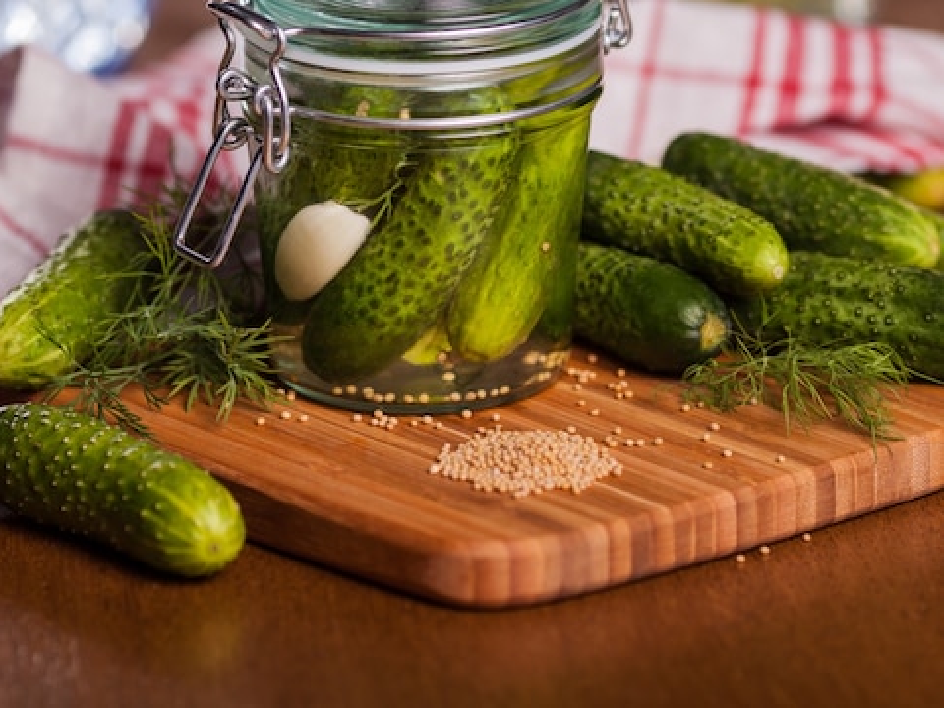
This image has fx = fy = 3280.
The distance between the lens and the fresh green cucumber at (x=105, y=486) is 82.4 centimeters.
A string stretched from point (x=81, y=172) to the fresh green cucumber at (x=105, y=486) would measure 21.9 centimeters.
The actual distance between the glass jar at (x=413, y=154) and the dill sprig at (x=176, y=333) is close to 9.2 centimeters.
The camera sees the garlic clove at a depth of 86.4 centimeters.
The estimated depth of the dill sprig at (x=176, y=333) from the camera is 90.6 centimeters.
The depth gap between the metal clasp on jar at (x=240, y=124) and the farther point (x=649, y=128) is 21.1 centimeters.
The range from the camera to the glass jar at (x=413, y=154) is 86.3 centimeters.
